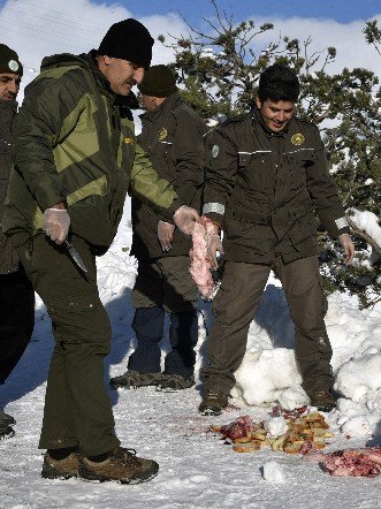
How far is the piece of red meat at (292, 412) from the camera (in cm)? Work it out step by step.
Edges: (272, 411), (308, 411)
Actual size ≈ 25.9 cm
Size in the image = 308 - 272 = 36 px
Focal length ≈ 730 px
Depth = focal length · actual size / size in the image = 730 · 25.9 / 36 = 525.2 cm
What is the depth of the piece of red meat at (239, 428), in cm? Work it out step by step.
Edges: (222, 438), (253, 421)
Actual size ≈ 22.4 cm
Size in the image = √((253 - 222)² + (438 - 421)²) = 35 px
Depth = focal length · actual size / size in the image = 730 · 22.4 / 35 = 467.2 cm
